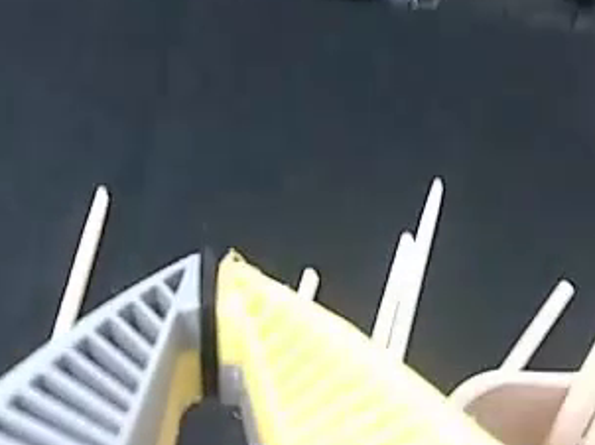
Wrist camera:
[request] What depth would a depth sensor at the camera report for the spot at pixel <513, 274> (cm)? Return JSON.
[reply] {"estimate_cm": 37}
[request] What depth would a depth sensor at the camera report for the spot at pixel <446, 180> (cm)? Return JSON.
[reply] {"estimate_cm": 39}
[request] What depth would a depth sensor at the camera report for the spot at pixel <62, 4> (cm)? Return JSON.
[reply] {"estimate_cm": 42}
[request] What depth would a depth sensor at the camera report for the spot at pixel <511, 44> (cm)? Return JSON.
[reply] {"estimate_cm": 44}
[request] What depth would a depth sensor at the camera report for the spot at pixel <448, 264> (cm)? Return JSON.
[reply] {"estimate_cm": 37}
